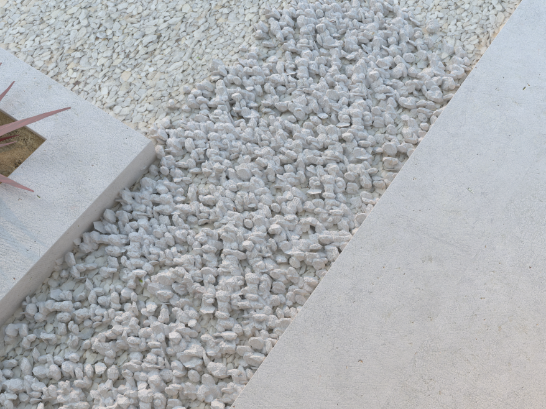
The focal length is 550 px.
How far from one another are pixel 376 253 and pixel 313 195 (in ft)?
1.15

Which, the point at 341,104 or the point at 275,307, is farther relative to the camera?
the point at 341,104

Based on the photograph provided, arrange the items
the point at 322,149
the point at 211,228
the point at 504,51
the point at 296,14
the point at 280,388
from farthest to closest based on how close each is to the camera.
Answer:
1. the point at 296,14
2. the point at 504,51
3. the point at 322,149
4. the point at 211,228
5. the point at 280,388

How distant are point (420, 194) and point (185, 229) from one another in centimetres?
89

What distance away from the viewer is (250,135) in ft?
7.30

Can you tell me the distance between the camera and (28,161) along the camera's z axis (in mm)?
2098

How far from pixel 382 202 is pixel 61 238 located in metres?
1.16

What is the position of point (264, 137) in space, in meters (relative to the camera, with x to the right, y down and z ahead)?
(-0.03, -0.26, 2.22)

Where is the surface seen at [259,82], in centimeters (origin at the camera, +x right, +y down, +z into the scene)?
(-6, -51, 236)

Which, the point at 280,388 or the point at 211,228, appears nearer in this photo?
the point at 280,388

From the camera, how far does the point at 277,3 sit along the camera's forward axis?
8.59 ft

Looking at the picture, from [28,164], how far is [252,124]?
0.86 metres

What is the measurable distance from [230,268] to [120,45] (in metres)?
1.20

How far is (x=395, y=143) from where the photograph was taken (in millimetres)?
2191

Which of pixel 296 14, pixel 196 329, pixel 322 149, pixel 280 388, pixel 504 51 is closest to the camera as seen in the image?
pixel 280 388

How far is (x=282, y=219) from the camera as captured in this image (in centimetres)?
204

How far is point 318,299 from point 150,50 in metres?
1.36

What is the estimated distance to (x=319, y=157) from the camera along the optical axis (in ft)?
7.12

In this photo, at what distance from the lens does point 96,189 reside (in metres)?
2.03

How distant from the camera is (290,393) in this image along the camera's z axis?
67.6 inches

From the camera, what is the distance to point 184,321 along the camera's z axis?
6.12ft

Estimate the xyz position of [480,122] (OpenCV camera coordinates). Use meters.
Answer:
(0.83, -0.33, 2.21)

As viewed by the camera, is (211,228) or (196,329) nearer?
(196,329)
